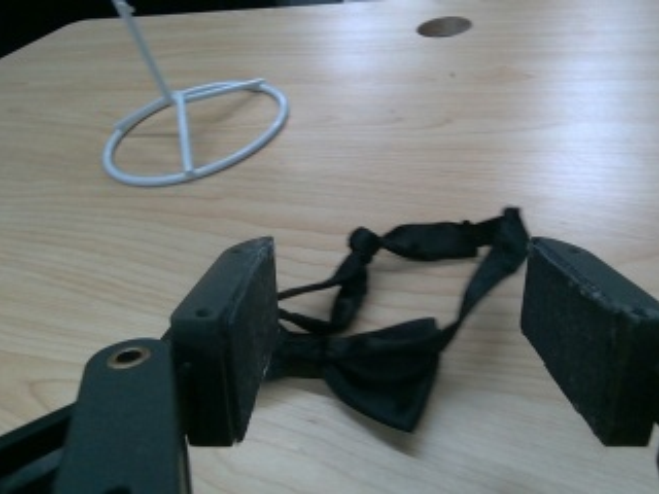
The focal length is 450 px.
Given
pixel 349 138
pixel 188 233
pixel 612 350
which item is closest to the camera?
pixel 612 350

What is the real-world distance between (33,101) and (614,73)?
19.98 inches

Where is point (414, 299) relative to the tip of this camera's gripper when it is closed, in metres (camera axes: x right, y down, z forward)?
(0.019, 0.016, 0.079)

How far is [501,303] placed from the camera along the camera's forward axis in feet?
0.587

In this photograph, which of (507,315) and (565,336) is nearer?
(565,336)

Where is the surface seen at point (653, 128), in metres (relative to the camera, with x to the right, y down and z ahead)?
(0.182, -0.066, 0.235)

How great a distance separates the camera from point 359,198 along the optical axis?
0.246 metres

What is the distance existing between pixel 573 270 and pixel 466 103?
0.789 feet

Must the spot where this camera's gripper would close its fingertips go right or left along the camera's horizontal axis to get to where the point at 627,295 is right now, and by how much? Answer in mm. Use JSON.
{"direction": "right", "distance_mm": 31}

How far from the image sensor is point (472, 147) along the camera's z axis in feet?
0.845

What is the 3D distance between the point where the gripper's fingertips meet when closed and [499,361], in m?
0.077

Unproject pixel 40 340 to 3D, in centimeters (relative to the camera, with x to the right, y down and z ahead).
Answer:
(-13.5, 4.4, 22.1)

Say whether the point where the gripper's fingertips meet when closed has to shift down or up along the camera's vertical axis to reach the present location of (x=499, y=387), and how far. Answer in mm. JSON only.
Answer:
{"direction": "down", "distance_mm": 44}

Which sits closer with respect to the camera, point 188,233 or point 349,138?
point 188,233

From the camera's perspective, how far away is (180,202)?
27.8 centimetres

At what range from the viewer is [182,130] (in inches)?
11.93

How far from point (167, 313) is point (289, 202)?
0.286ft

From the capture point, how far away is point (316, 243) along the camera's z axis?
22.7cm

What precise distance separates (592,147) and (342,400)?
7.63 inches

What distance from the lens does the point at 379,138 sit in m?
0.283

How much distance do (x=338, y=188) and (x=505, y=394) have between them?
0.478ft

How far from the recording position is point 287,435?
0.161 meters

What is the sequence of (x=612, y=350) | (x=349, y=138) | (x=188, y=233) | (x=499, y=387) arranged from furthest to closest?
(x=349, y=138) → (x=188, y=233) → (x=499, y=387) → (x=612, y=350)

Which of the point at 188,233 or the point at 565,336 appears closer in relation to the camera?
the point at 565,336

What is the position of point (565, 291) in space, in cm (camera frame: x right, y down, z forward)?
(4.4, 0.8, 8.0)

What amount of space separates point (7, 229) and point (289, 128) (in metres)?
0.189

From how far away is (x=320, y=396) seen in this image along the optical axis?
169 mm
